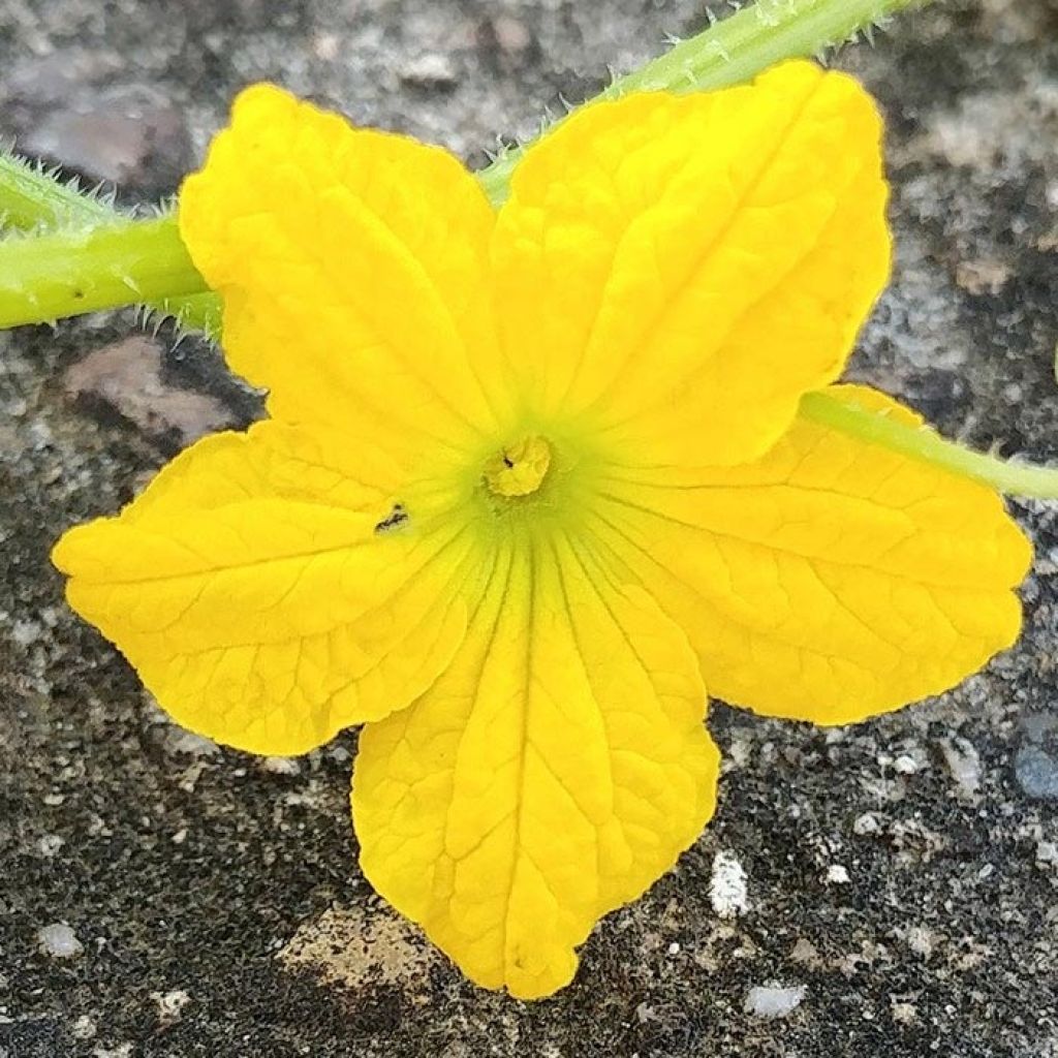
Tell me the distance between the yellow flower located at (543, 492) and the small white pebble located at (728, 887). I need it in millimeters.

23 mm

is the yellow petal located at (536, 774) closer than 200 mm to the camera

yep

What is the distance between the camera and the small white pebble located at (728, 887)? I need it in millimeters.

112 mm

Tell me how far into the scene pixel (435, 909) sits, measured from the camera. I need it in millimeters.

97 mm

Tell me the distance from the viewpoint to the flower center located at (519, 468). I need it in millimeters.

96 mm

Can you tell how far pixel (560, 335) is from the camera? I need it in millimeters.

91 mm

